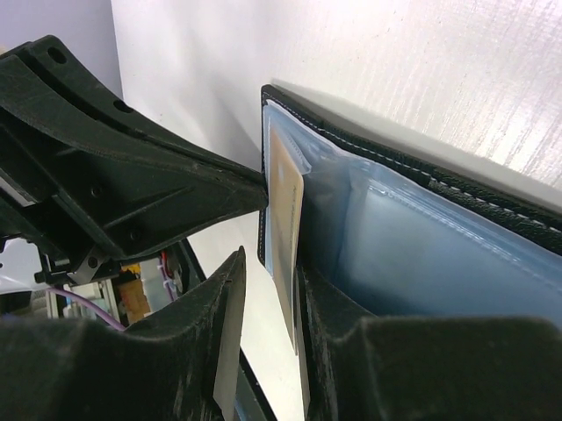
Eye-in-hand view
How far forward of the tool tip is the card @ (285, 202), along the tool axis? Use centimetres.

1.2 cm.

